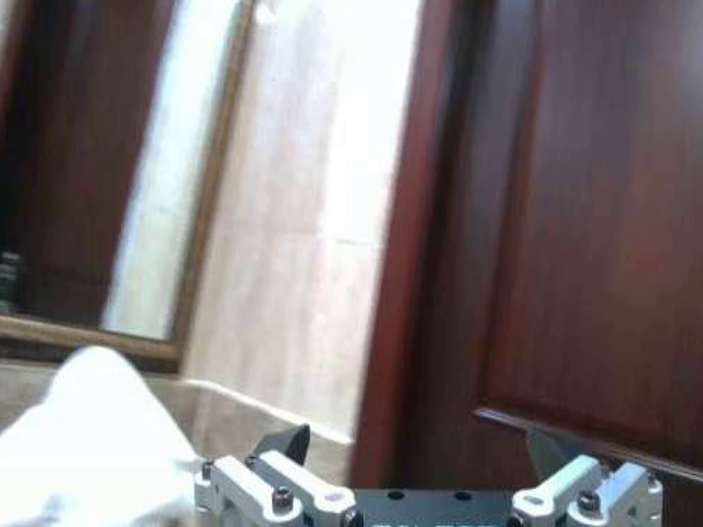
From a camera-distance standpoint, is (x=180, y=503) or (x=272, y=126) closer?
(x=180, y=503)

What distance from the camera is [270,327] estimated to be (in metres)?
0.96

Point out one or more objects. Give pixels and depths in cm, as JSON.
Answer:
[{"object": "towel", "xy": [68, 473], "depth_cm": 54.1}]

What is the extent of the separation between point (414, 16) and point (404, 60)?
0.07 metres

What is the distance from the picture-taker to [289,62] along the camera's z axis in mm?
1069

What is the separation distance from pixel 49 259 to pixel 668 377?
1437 millimetres

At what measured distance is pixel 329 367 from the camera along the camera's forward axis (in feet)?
2.90

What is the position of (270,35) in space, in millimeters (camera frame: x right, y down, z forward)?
(-179, -390, 1096)

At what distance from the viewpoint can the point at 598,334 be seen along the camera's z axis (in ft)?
2.51

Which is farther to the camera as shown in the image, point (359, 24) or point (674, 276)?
point (359, 24)

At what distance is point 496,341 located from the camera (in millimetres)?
845

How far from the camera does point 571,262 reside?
80.7cm

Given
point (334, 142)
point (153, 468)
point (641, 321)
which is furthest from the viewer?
point (334, 142)

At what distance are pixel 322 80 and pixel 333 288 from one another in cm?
35.1

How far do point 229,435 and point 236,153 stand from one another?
18.40 inches

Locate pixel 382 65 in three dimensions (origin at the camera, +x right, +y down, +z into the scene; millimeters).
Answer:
(70, -306, 961)

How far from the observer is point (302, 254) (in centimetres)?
96.2

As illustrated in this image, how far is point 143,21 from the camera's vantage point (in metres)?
1.40
